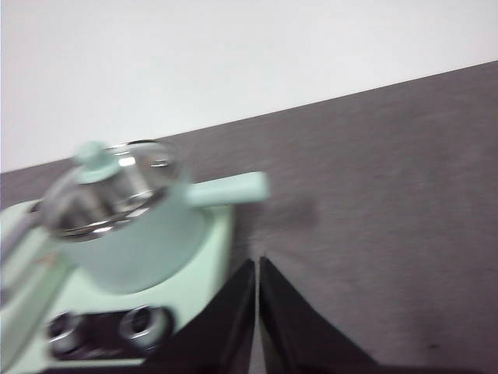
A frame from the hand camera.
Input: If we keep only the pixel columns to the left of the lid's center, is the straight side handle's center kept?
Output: No
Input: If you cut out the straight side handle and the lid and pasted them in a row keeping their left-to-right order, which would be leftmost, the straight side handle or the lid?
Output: The lid
